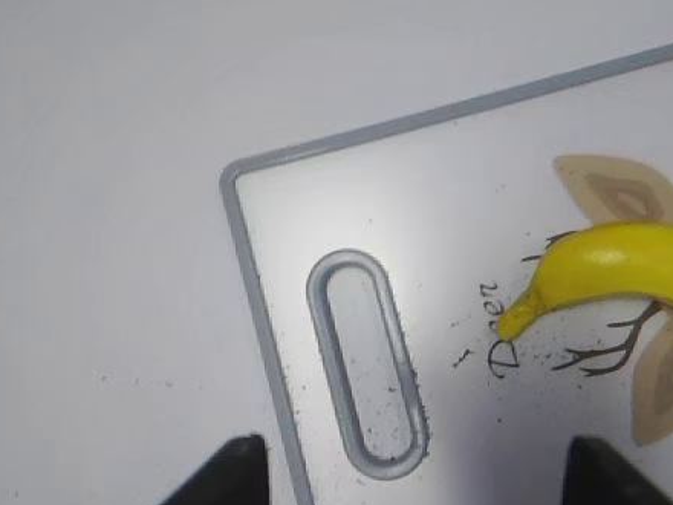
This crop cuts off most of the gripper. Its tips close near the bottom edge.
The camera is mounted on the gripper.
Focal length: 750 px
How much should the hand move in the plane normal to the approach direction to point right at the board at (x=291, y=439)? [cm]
left 5.6 cm; down 11.9 cm
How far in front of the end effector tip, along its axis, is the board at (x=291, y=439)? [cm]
21.2 cm
